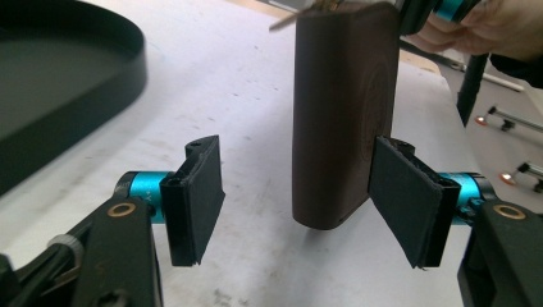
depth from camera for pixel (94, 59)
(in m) Depth: 0.233 meters.
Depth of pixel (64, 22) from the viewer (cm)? It's about 24.4 centimeters away.
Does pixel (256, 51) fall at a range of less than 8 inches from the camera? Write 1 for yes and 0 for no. 0
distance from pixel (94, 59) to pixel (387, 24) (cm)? I'd say 23.2 centimeters.
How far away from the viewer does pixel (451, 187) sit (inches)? Estimated at 2.7 inches.
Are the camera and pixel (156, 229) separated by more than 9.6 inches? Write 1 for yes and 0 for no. 0
